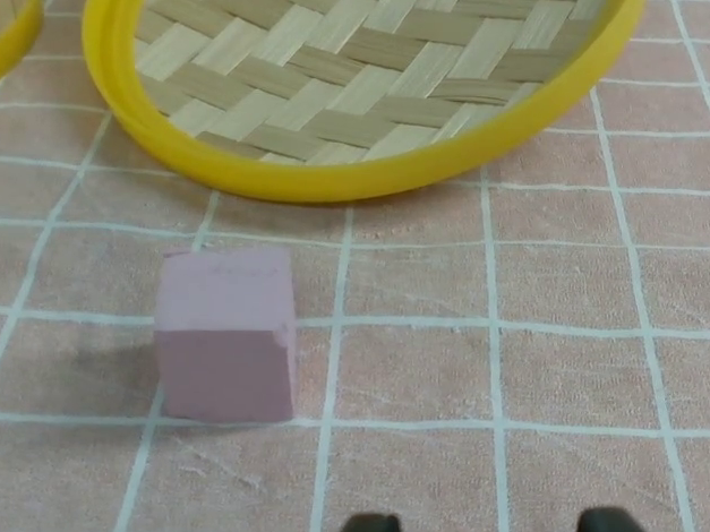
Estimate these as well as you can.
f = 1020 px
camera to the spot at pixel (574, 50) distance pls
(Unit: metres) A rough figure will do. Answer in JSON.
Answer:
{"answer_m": 0.37}
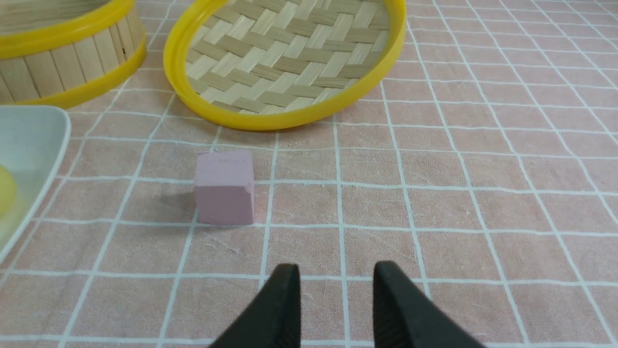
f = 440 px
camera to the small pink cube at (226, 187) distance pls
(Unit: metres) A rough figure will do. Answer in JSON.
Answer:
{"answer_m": 0.26}
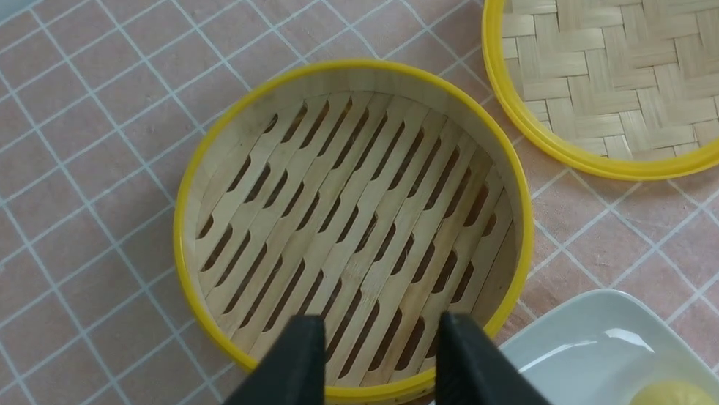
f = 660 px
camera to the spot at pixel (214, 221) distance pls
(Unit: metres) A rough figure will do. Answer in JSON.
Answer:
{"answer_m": 0.44}
